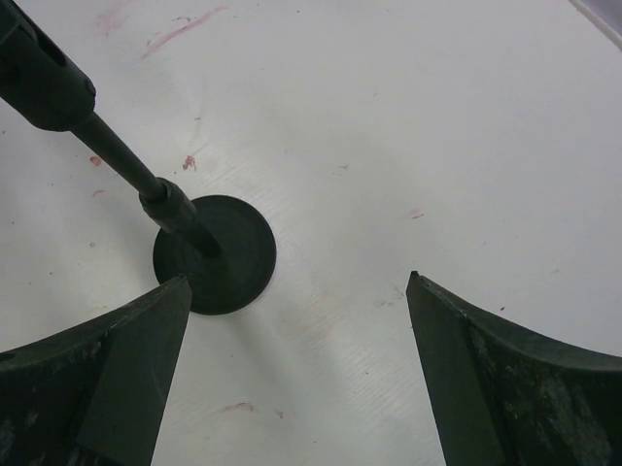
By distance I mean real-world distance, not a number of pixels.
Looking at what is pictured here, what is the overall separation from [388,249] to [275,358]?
14.1 cm

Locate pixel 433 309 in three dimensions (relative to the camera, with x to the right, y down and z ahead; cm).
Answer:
(3.7, 2.3, 11.8)

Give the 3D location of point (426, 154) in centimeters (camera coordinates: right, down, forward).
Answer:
(11.3, -8.1, 38.4)

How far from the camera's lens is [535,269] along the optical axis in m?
0.355

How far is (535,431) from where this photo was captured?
0.066m

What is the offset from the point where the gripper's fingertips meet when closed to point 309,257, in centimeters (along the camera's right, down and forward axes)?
(0.2, 0.1, 20.4)

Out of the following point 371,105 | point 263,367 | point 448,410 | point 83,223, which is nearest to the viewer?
point 448,410

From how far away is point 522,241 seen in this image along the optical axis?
14.25 inches

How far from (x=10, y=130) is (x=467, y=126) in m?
0.467

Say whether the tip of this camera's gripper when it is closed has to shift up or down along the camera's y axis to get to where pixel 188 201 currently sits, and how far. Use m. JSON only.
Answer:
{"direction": "up", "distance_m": 0.040}

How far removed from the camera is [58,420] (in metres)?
0.073

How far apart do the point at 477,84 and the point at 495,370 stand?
15.92 inches

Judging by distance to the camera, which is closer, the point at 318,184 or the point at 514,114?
the point at 318,184

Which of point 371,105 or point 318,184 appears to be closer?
point 318,184

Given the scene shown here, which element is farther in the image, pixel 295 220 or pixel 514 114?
pixel 514 114

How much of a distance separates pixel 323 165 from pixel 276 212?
0.218 ft

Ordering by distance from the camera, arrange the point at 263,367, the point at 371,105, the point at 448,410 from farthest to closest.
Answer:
the point at 371,105, the point at 263,367, the point at 448,410

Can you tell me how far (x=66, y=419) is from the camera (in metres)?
0.075

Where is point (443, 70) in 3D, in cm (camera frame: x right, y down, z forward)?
(14.1, -17.9, 41.2)

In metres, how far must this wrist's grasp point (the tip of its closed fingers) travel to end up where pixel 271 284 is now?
0.201

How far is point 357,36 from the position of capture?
16.57 inches

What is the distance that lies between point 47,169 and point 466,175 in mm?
414

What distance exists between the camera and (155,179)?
0.665 ft

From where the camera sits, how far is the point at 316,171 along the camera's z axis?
376mm

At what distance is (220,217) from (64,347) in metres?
0.273

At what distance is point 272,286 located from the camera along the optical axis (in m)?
0.345

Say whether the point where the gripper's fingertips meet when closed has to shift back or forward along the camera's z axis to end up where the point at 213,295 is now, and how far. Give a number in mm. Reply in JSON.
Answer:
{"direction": "forward", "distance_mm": 183}
